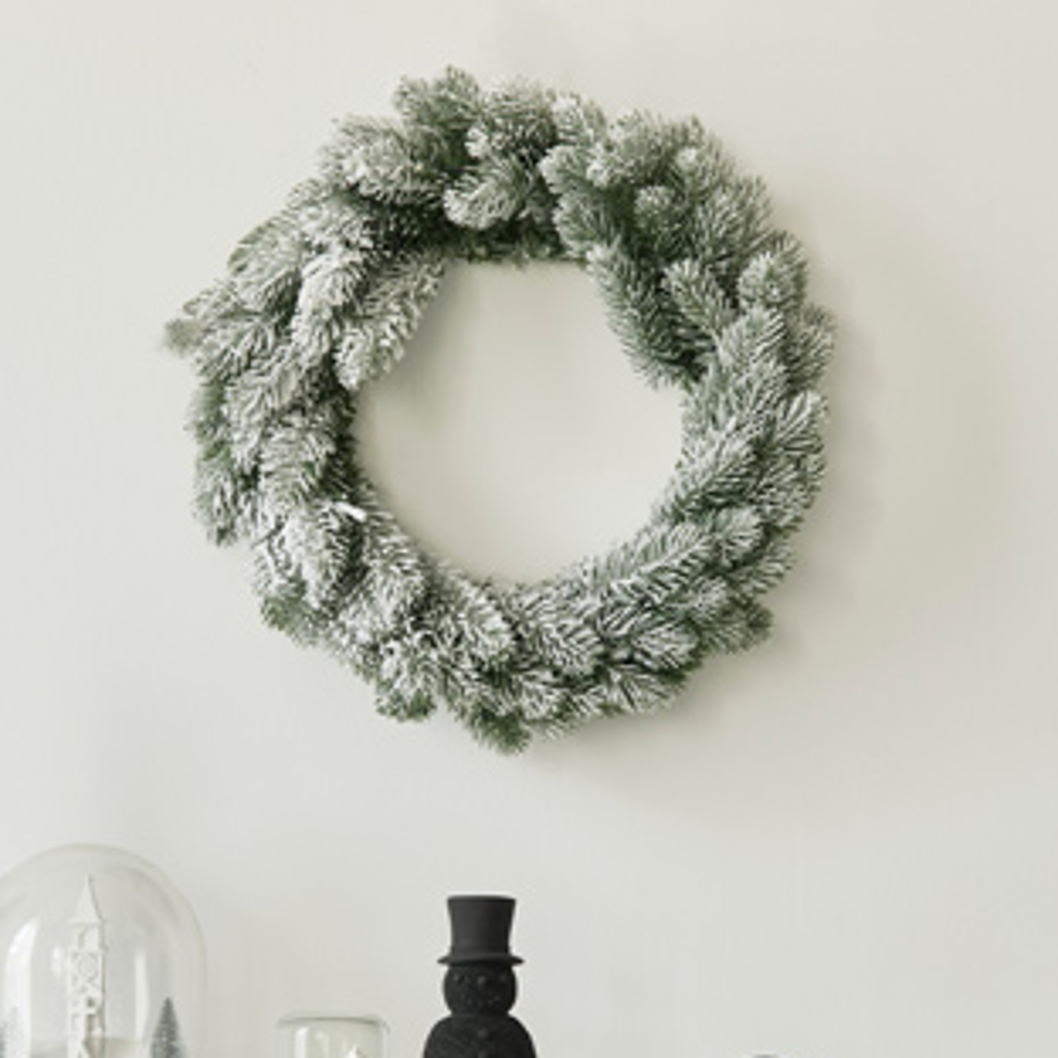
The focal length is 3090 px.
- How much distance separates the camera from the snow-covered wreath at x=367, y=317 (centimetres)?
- Approx. 220.6 cm.
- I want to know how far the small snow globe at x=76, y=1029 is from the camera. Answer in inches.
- Approx. 82.6 in.
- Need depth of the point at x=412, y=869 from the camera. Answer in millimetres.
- Approx. 2237 mm.
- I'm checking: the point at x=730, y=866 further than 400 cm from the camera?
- No.
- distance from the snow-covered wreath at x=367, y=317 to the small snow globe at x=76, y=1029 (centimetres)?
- Approx. 54.6 cm.
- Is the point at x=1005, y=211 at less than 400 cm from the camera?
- Yes.
